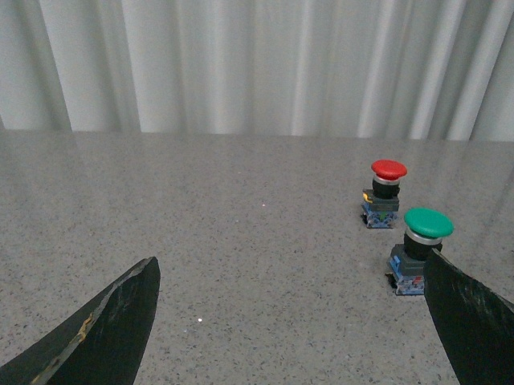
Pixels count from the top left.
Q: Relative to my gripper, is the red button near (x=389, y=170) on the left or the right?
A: Right.
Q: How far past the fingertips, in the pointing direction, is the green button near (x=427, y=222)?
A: 0.144 meters.
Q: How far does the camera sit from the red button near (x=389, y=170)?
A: 0.352 meters.
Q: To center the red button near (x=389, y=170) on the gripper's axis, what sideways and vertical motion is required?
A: Right by 0.138 meters, down by 0.081 meters.
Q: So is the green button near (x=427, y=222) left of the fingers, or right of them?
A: Right.
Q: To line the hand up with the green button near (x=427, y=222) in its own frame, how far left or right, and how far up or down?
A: Right by 0.135 meters, down by 0.083 meters.
